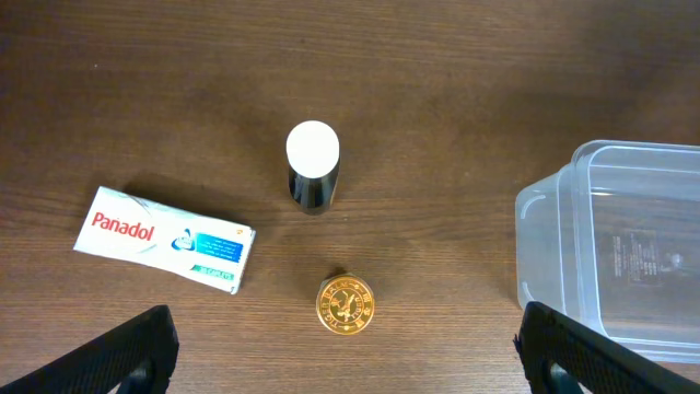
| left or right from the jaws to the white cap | Left |
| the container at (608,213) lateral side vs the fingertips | Right |
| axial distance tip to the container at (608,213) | 21 cm |
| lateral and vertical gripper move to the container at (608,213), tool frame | Right by 24 cm, then down by 8 cm |
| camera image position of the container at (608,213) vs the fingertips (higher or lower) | Higher |
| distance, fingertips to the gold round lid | 15 cm |
